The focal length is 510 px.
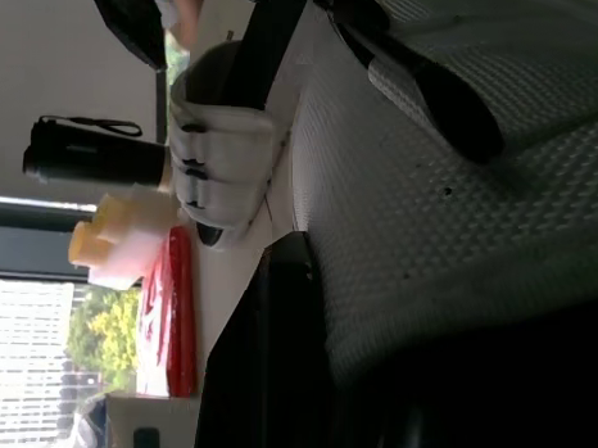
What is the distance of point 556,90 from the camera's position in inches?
2.78

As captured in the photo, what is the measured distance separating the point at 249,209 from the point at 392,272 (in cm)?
29.9

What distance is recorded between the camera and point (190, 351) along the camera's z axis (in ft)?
1.60

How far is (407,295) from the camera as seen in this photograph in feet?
0.20

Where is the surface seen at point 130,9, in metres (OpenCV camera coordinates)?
(-0.077, -0.097, 0.222)

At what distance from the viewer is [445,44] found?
3.53 inches

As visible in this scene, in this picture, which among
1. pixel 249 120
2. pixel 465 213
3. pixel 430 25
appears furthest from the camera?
pixel 249 120

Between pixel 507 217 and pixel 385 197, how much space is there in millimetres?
16

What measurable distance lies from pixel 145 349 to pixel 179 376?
0.15 m

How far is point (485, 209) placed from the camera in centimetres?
6.3

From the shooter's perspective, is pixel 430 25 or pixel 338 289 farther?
pixel 430 25

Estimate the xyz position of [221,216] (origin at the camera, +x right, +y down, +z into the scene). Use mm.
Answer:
(-56, -6, 360)

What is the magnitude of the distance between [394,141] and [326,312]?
0.086 feet

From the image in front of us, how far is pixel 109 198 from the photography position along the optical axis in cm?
63.6

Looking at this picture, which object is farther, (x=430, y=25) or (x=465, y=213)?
(x=430, y=25)

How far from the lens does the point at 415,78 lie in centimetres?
6.5

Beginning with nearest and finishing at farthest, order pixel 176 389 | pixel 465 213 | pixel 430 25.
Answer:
pixel 465 213, pixel 430 25, pixel 176 389

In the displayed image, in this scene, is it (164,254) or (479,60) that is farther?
(164,254)

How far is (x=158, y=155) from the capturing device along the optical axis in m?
0.66

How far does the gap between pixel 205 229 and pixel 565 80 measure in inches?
15.53

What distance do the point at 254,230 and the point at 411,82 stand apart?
0.30m

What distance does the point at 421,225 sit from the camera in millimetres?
65

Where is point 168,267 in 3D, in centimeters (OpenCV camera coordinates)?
(-14.6, 4.8, 56.1)
